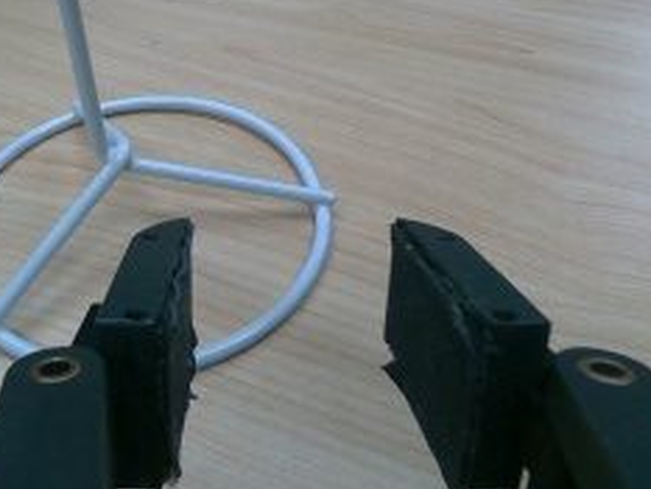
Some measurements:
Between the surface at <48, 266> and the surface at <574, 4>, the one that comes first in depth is the surface at <48, 266>.
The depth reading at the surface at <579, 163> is 10.1 inches.
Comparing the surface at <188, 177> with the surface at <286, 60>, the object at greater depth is the surface at <286, 60>.
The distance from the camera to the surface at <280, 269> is 8.0 inches.
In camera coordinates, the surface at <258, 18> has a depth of 12.6 inches.
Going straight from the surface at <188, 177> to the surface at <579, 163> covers 6.1 inches.
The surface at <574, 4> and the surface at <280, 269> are 9.9 inches apart.
